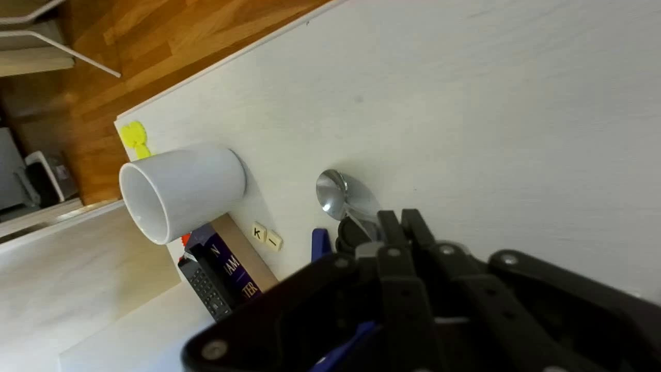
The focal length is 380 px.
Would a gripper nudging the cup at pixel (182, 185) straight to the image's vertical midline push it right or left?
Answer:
right
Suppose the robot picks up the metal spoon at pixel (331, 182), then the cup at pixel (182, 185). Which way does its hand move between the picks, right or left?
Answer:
left
